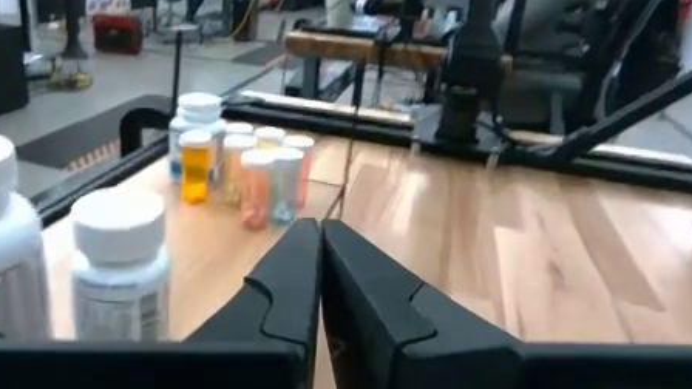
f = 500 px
Q: With a gradient filter shading the lower part of the frame, which of the medicine bottle near (196, 145) or the white cap near (118, 215) receives heavier shading?
A: the white cap
Q: A robot ignoring depth compares the image sizes of the white cap near (118, 215) and the medicine bottle near (196, 145). Would it underestimate or overestimate the true size of the white cap near (118, 215) relative to the medicine bottle near (196, 145)?
A: overestimate
Q: Suppose the medicine bottle near (196, 145) and the white cap near (118, 215) traded spots. Would the medicine bottle near (196, 145) then be nearer the camera than the white cap near (118, 215)?
A: yes
